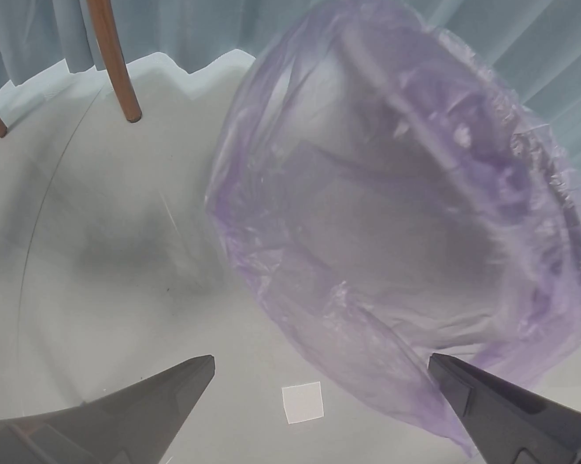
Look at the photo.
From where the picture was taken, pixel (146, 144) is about 31 cm away.
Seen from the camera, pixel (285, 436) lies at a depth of 19 cm.
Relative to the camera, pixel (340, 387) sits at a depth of 23 cm.
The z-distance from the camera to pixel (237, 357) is 23 cm.
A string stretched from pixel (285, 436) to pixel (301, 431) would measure 2 cm.
